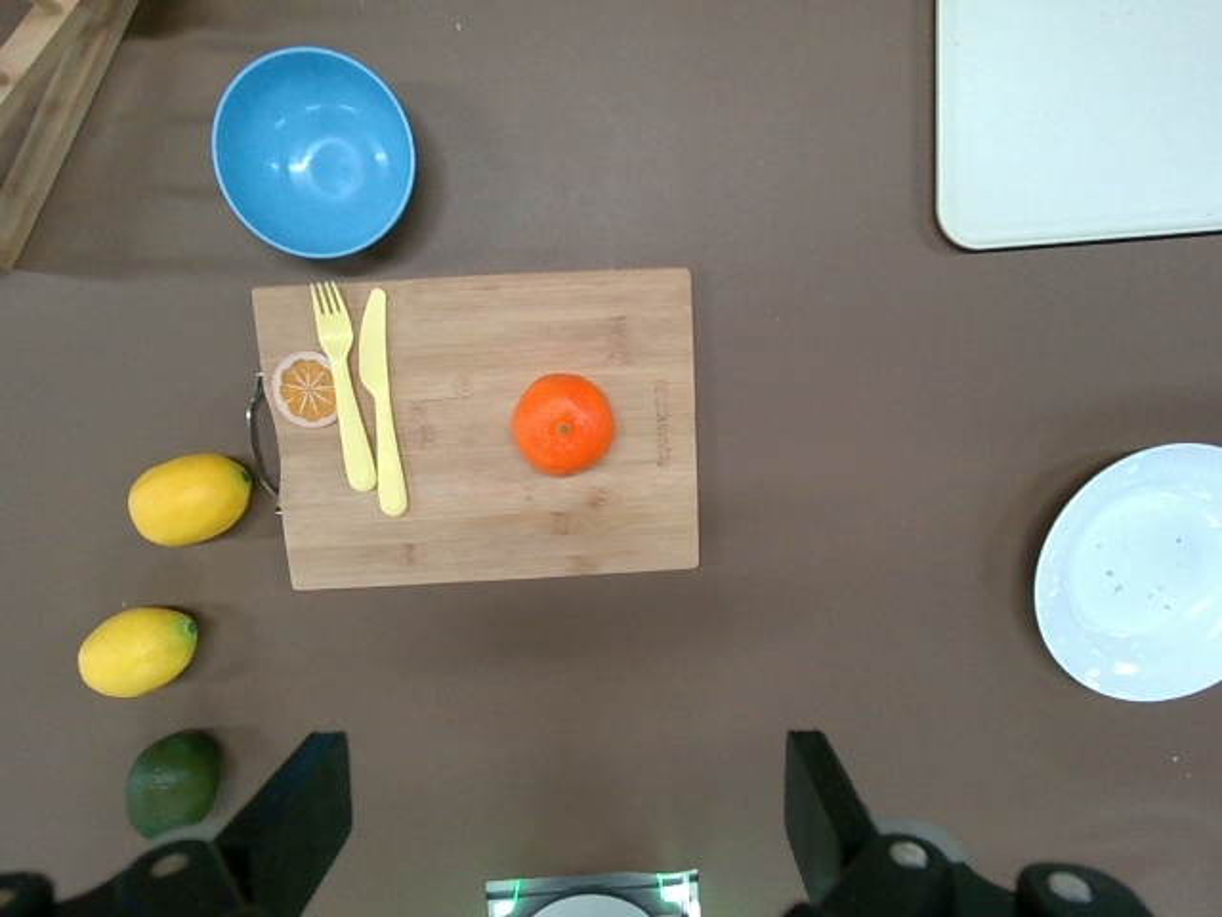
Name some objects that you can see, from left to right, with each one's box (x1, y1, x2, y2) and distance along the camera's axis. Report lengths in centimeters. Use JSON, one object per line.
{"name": "yellow lemon", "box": [78, 608, 197, 697], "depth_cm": 55.4}
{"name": "green lime", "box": [126, 730, 221, 839], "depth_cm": 57.6}
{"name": "yellow lemon", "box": [128, 453, 252, 546], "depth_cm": 53.8}
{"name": "blue bowl", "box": [212, 48, 416, 258], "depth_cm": 53.4}
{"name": "wooden cutting board", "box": [252, 269, 699, 590], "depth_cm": 56.5}
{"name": "orange slice", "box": [271, 352, 338, 428], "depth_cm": 56.2}
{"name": "gold fork", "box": [309, 281, 376, 491], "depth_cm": 55.2}
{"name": "gold knife", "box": [359, 288, 409, 516], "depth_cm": 57.7}
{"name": "orange tangerine", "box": [512, 373, 617, 476], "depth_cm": 52.1}
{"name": "white tray", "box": [936, 0, 1222, 248], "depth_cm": 56.3}
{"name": "white plate", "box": [1035, 443, 1222, 701], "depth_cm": 62.9}

